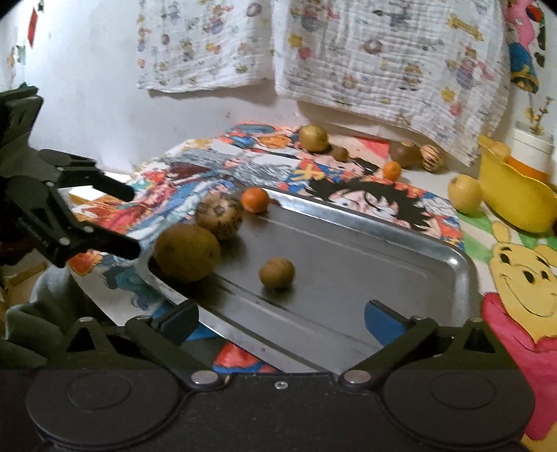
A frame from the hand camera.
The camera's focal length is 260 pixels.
Query: please estimate depth for the spot at [329, 147]
Reply in plain English.
Result: The camera is 50.2 cm from the spot at [329, 147].
Query: please estimate depth for the spot at [265, 213]
Reply in plain English.
Result: The camera is 31.5 cm from the spot at [265, 213].
Query: please estimate depth for the spot at [429, 141]
Reply in plain English.
Result: The camera is 43.1 cm from the spot at [429, 141].
